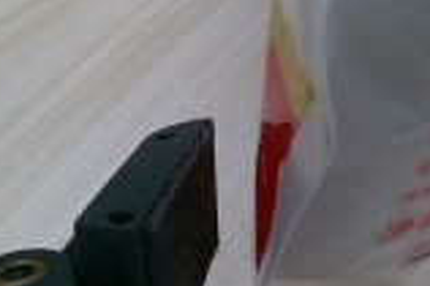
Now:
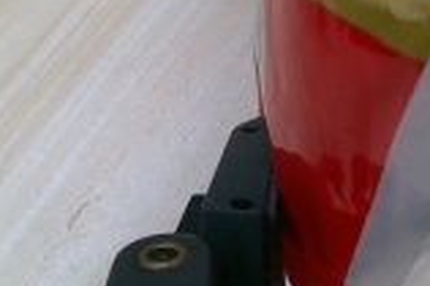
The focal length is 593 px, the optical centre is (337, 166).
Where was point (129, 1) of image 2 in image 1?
[175, 29]
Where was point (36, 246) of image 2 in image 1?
hidden
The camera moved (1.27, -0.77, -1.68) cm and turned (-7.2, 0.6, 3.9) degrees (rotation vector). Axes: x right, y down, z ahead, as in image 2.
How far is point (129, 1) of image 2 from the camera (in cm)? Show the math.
Match in image 1: (175, 29)
Lens distortion: small
Without the rotation = (175, 29) rotated by (7.2, -0.6, -3.9) degrees = (150, -41)
Shift in y = -41 - 1 = -42 px
Pixels from centre = -41 - 166 = -207 px
Depth = (focal length * move down - pixels from centre * move ahead) / shift = (593 * (-0.77) - (-207) * (-1.68)) / (-42) = (-456.61 - 347.76) / (-42) = -804.37 / (-42) = 19.2 cm
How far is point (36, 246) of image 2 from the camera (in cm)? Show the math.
Match in image 1: hidden, so can't triangulate
Depth by eye ~ 15.7 cm
